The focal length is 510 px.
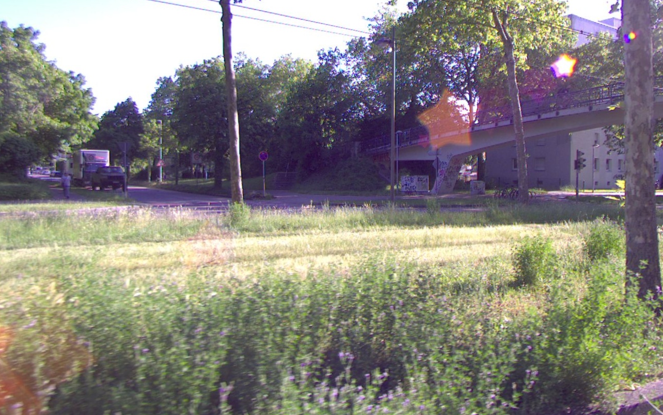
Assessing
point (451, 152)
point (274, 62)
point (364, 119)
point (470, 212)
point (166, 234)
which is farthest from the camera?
point (274, 62)

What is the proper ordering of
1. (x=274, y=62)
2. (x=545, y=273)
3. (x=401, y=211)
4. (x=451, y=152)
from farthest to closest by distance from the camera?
(x=274, y=62)
(x=451, y=152)
(x=401, y=211)
(x=545, y=273)

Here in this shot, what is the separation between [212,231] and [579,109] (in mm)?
25670

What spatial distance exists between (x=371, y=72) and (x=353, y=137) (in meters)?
7.01

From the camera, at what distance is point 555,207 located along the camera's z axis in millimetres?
17404

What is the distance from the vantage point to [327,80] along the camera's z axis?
147 ft

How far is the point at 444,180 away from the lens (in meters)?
40.4

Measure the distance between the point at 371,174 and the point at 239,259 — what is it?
1312 inches

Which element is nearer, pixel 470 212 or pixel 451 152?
pixel 470 212

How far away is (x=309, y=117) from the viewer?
4459 centimetres

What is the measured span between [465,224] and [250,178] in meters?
38.0

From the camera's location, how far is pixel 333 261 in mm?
7846

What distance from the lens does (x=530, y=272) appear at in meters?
6.53

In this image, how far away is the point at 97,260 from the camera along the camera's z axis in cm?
773

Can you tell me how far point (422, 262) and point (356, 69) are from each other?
49.0 meters

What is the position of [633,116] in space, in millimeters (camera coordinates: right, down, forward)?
(2929, -848, 4748)

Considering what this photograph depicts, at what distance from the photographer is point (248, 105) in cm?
4142

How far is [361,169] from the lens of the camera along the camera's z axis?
4101cm

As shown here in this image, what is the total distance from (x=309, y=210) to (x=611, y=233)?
9570mm

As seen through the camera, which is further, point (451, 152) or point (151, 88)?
point (151, 88)

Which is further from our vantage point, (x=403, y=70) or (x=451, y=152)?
(x=403, y=70)

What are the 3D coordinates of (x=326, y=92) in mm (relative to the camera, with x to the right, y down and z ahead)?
(-412, -10265, 46523)

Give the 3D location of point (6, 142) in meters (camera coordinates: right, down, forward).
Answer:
(-20.03, -3.87, 32.16)
